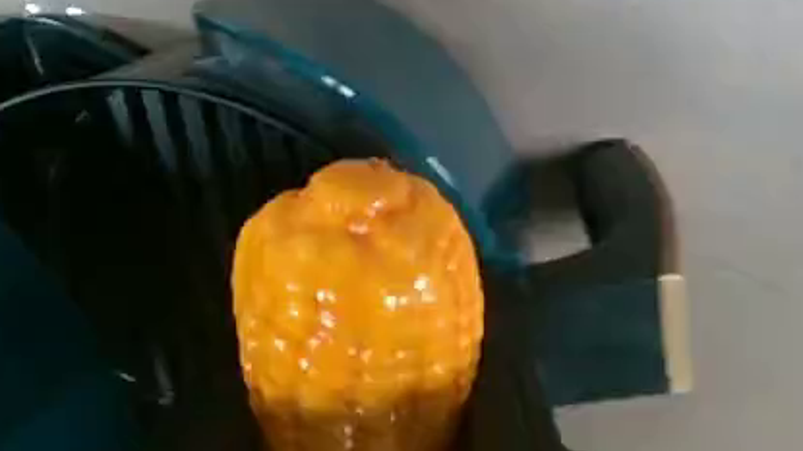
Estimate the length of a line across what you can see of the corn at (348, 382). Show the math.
Real span ≈ 3.7 cm
Endpoints: (244, 382), (473, 382)
Span in pixels = 473 − 244 = 229 px
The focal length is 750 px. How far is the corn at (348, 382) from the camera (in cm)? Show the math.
Distance = focal length × real span ÷ span in pixels = 750 × 3.7 ÷ 229 = 12.1 cm
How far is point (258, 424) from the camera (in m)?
0.121
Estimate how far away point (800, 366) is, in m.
0.317
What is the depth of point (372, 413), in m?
0.116
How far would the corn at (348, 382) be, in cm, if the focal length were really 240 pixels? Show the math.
Distance = focal length × real span ÷ span in pixels = 240 × 3.7 ÷ 229 = 3.9 cm
